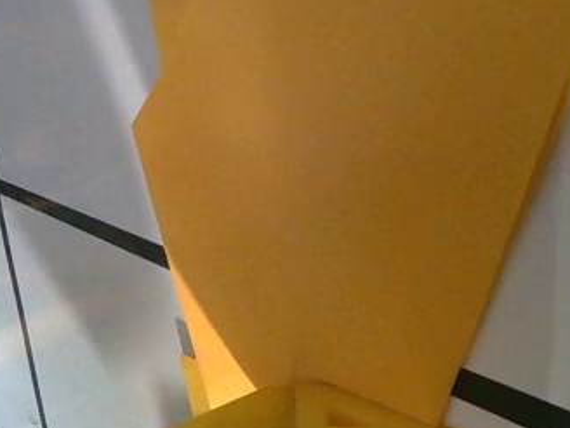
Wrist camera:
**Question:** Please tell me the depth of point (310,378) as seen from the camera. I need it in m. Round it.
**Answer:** ~0.09 m

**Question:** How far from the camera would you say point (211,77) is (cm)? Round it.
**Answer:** ~9 cm

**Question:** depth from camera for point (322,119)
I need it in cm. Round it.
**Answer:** ~8 cm

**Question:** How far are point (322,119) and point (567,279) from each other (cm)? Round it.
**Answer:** ~3 cm

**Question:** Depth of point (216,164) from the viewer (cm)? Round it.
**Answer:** ~9 cm

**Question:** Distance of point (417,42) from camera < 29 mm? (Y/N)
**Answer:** N

